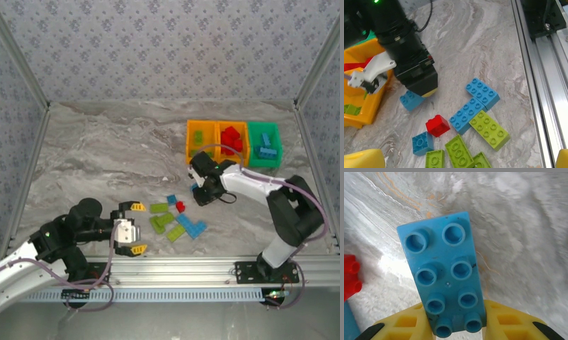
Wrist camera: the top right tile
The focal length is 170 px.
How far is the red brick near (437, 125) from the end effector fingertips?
About 8.5 inches
